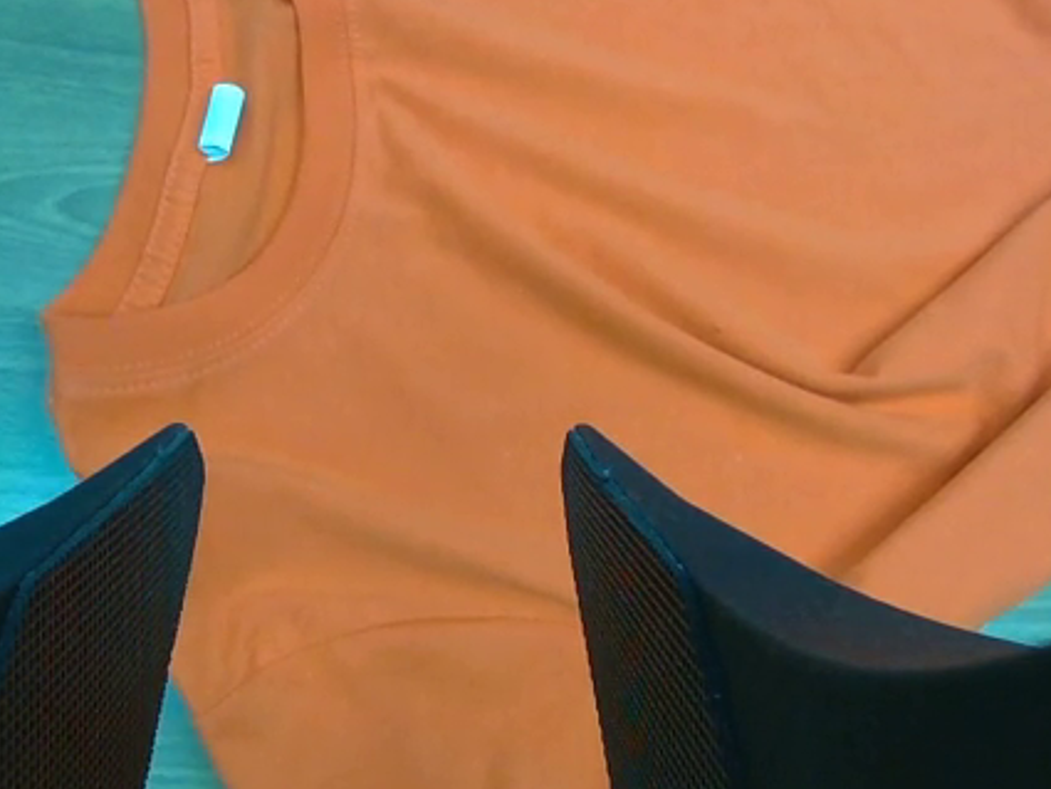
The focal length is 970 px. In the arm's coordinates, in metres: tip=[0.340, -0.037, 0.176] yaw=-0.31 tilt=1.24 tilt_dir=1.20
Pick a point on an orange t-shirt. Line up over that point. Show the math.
Orange t-shirt: at (738, 139)
Where the gripper would land: (311, 571)
Offset right in the picture ≈ 0.158 m
Offset up in the picture ≈ 0.163 m
Picture right, in the arm's axes = (cos(yaw), sin(yaw)) = (cos(-0.31), sin(-0.31)) = (0.952, -0.305)
Picture up, in the arm's axes = (-sin(yaw), cos(yaw)) = (0.305, 0.952)
Move = offset right × picture right + offset up × picture up = 0.158 × (0.952, -0.305) + 0.163 × (0.305, 0.952) = (0.200, 0.107) m
Target = tip + move = (0.340, -0.037) + (0.200, 0.107) = (0.540, 0.070) m
Distance to move = √(0.200² + 0.107²) = 0.227 m
Lined up before the move (within 0.02 m)? 0.227 ≥ 0.02, so no
